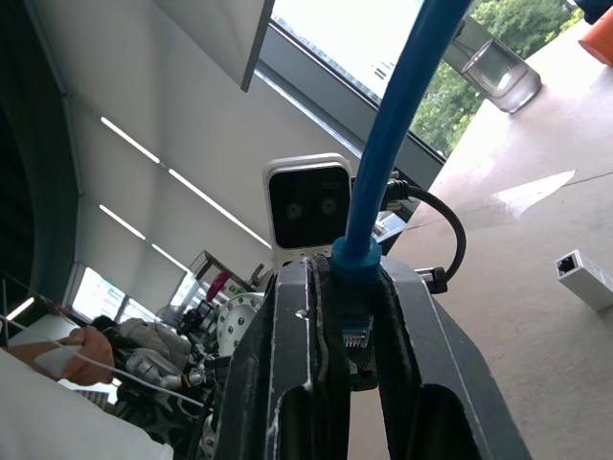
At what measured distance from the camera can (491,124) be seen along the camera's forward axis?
0.659 metres

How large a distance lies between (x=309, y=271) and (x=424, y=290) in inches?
0.96

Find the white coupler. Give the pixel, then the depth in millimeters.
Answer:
[584, 277], 233 millimeters

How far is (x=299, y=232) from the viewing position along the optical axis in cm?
20.3

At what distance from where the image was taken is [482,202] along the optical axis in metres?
0.475

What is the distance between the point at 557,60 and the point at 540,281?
46.4 centimetres

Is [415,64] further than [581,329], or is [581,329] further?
[581,329]

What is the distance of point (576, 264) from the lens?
23.8 cm

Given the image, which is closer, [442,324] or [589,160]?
[442,324]

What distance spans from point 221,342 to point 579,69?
0.556 metres

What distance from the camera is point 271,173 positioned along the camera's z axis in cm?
19.4

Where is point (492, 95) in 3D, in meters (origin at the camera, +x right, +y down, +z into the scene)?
(0.310, -0.218, 0.610)

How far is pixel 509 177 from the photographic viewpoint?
456mm

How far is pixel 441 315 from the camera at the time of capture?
0.070 m

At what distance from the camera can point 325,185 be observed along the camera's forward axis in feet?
0.650

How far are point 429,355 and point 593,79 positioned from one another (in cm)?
53.2

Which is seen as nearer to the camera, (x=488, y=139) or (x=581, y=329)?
(x=581, y=329)

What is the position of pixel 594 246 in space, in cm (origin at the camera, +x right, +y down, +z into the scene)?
(20.8, 1.2, 26.6)
